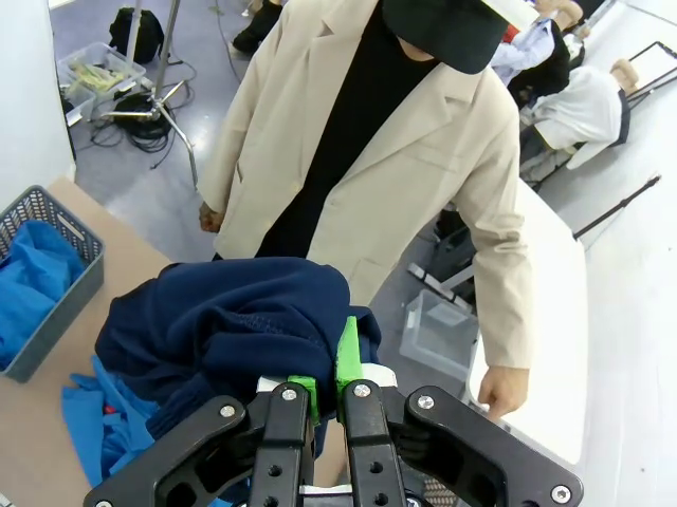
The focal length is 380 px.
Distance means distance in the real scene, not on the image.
The estimated distance from point (67, 282) to point (77, 48) is 243.4 centimeters.
The z-distance from the camera to point (20, 192) is 108.0 centimeters.
Along the optical axis, point (615, 170) lies beyond point (67, 282) by 186.0 centimeters.
Point (20, 192) and point (571, 277) sit about 229.4 centimeters from each other.
A string stretched from point (93, 296) to point (19, 390) would measure 24.2 centimeters.
Of point (19, 390) and point (571, 277), the more remote from the camera is point (571, 277).
